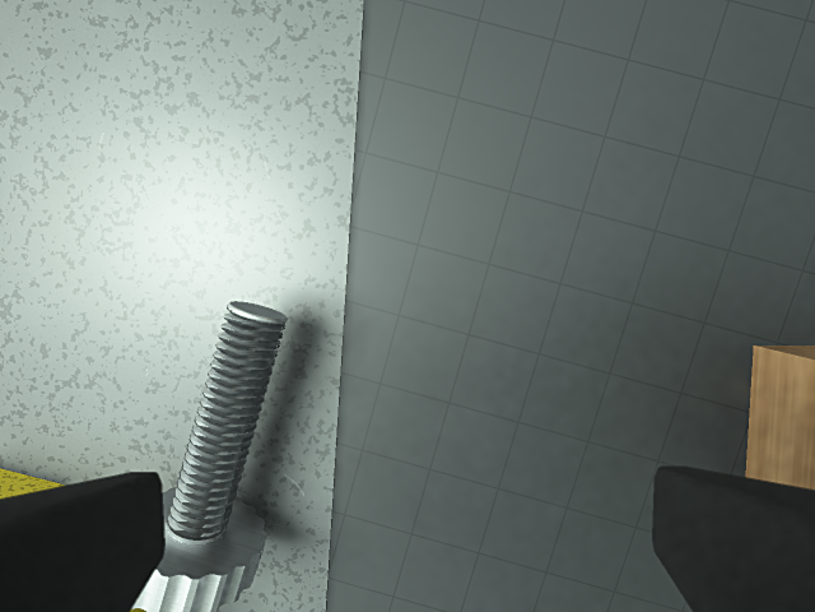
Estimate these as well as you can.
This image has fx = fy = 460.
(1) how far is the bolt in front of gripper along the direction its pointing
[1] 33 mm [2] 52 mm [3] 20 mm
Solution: [2] 52 mm
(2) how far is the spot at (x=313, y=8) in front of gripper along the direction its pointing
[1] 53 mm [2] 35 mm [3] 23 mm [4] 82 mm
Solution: [4] 82 mm
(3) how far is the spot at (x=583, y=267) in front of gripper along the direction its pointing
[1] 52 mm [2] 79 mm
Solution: [2] 79 mm
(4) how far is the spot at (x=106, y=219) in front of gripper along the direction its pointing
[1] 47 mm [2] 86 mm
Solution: [2] 86 mm
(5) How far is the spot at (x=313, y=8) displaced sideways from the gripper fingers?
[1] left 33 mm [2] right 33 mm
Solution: [1] left 33 mm
